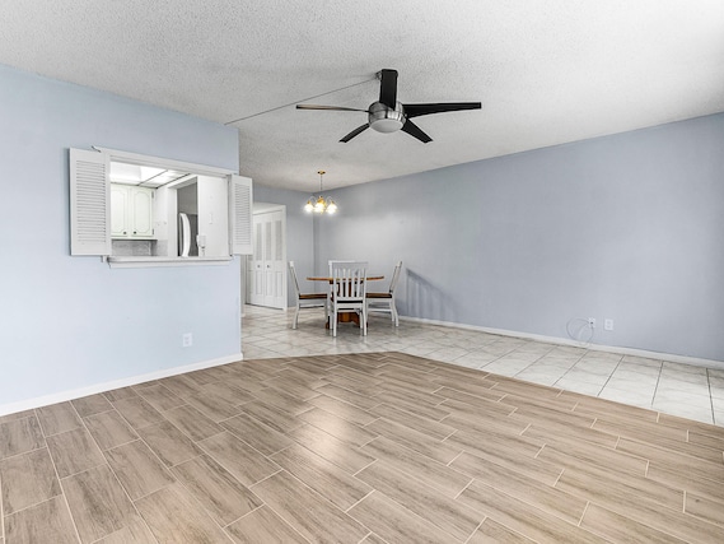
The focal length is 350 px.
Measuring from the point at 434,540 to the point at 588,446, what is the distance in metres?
1.24

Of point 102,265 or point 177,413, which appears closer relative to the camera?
point 177,413

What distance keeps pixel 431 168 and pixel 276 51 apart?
12.4 feet

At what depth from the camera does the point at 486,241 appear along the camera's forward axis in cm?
520

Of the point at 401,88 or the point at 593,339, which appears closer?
the point at 401,88

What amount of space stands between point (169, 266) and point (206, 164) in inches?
42.5

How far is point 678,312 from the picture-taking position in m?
3.70

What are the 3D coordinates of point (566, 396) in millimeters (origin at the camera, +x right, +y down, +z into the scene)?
(1603, 978, 2785)

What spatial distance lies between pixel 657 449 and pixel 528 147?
12.1 feet

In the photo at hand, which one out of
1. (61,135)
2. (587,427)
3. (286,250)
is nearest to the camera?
(587,427)

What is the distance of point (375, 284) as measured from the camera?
6.75 meters

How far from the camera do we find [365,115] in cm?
350

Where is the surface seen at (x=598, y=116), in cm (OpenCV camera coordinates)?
(236, -155, 355)

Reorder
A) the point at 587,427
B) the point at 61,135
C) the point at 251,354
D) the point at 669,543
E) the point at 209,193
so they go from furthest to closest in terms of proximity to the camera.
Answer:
the point at 209,193 → the point at 251,354 → the point at 61,135 → the point at 587,427 → the point at 669,543

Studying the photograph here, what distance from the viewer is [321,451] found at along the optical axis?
1.99 meters

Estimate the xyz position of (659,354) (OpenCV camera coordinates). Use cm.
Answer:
(318, 89, 381)

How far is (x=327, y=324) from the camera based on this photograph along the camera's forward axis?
545 cm

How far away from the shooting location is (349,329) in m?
5.46

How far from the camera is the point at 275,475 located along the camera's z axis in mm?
1761

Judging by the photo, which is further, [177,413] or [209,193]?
[209,193]

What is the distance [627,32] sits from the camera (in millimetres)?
2202

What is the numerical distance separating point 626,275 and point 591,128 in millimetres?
1683

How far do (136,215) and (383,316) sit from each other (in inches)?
171
